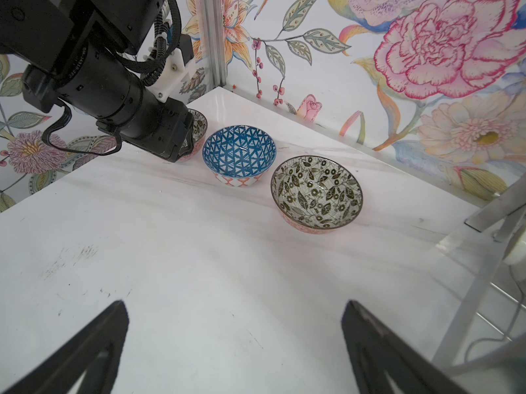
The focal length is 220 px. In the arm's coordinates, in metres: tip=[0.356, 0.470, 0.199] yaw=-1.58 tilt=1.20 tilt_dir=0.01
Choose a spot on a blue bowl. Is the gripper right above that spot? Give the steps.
Blue bowl: at (240, 152)
Where the gripper would land: (239, 362)
Error right in the picture ≈ 0.012 m
Error up in the picture ≈ 0.286 m
Picture right, in the arm's axes = (cos(yaw), sin(yaw)) = (cos(-1.58), sin(-1.58)) = (-0.009, -1.000)
Picture up, in the arm's axes = (-sin(yaw), cos(yaw)) = (1.000, -0.009)
Move = error right · picture right + error up · picture up = 0.012 · (-0.009, -1.000) + 0.286 · (1.000, -0.009) = (0.286, -0.015) m
Target = tip + move = (0.356, 0.470) + (0.286, -0.015) = (0.642, 0.455) m
Length of the move = √(0.286² + (-0.015)²) = 0.286 m
Lined up (within 0.02 m)? 0.286 ≥ 0.02, so no
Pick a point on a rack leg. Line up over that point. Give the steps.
Rack leg: at (486, 273)
Where the gripper would land: (239, 362)
Error right in the picture ≈ 0.308 m
Error up in the picture ≈ 0.078 m
Picture right, in the arm's axes = (cos(yaw), sin(yaw)) = (cos(-1.58), sin(-1.58)) = (-0.009, -1.000)
Picture up, in the arm's axes = (-sin(yaw), cos(yaw)) = (1.000, -0.009)
Move = error right · picture right + error up · picture up = 0.308 · (-0.009, -1.000) + 0.078 · (1.000, -0.009) = (0.075, -0.309) m
Target = tip + move = (0.356, 0.470) + (0.075, -0.309) = (0.431, 0.161) m
Length of the move = √(0.075² + (-0.309)²) = 0.318 m
Lined up to begin with (within 0.02 m)? 0.318 ≥ 0.02, so no
